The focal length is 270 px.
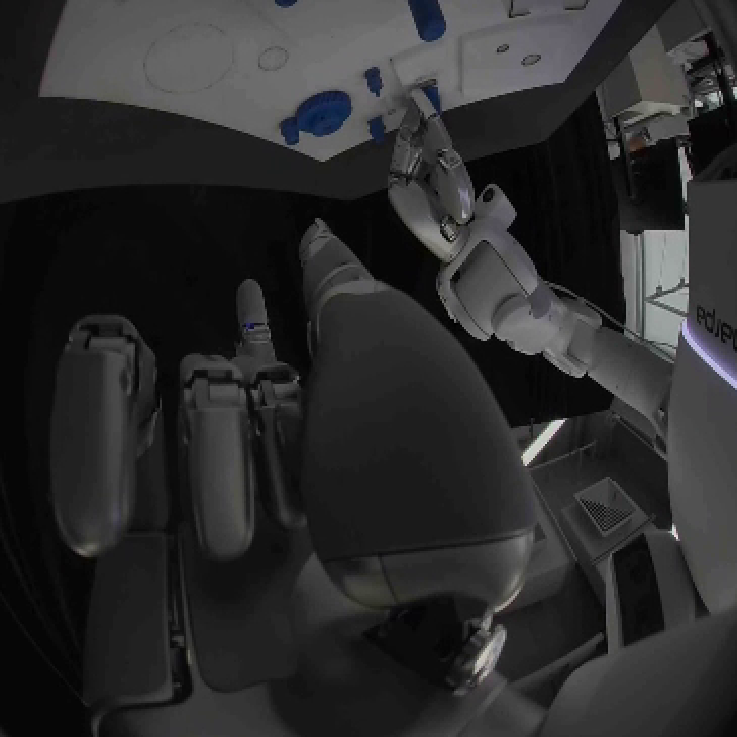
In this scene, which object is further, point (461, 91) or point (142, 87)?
point (461, 91)

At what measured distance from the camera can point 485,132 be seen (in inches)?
17.08

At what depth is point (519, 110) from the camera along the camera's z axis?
1.111ft

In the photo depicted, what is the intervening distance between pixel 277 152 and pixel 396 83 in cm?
17.8

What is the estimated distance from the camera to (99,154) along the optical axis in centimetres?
12.5

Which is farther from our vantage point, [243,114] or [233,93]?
[243,114]

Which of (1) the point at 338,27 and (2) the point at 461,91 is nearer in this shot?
(1) the point at 338,27

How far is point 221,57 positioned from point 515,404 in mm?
1588

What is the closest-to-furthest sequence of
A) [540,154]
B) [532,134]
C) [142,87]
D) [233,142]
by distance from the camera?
[142,87] < [233,142] < [532,134] < [540,154]

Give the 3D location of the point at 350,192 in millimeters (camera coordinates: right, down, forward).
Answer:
(-41, -399, 703)

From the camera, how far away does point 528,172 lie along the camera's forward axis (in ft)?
3.862

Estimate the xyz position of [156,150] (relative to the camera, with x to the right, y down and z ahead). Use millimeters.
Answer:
(-201, -169, 172)

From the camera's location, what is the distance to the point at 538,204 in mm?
1216

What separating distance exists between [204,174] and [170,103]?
0.165 m

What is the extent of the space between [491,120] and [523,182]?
111.7 centimetres

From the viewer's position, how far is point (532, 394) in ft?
4.492

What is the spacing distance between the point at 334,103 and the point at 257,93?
0.078 m

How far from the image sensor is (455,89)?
0.252m

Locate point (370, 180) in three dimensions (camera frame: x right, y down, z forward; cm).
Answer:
(1.7, -38.9, 63.9)

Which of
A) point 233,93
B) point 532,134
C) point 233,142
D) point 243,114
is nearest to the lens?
point 233,93

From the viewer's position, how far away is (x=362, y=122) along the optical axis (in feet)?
0.964

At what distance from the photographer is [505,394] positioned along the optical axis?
4.455 ft

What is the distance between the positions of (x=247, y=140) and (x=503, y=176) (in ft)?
4.652
